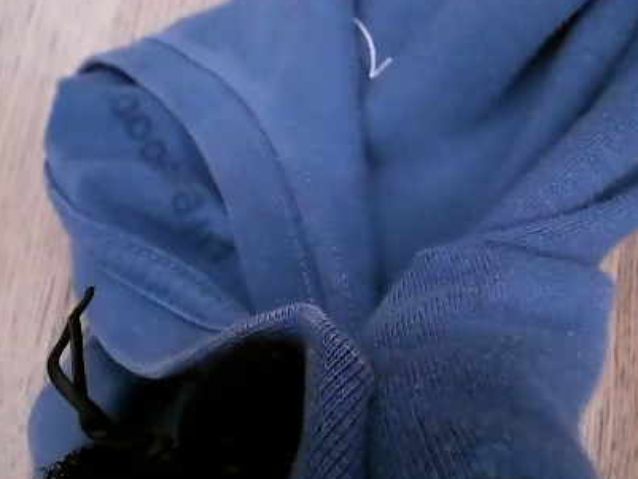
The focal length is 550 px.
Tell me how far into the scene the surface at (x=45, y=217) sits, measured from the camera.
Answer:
17.7 centimeters
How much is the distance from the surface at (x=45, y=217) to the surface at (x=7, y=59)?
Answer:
5.0 centimeters
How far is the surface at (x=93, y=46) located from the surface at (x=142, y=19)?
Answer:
1.7 centimeters
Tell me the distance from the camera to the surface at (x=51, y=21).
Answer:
17.1 centimeters
